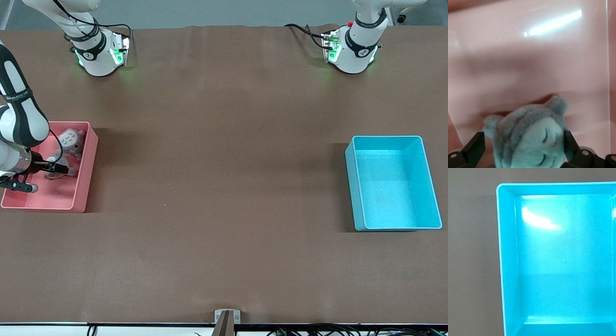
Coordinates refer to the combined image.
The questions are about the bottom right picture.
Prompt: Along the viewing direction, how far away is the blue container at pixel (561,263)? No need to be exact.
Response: 62 centimeters.

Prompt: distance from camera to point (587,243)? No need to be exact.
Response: 61 centimeters.

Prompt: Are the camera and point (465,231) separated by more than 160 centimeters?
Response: No.

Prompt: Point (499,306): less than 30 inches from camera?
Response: Yes.

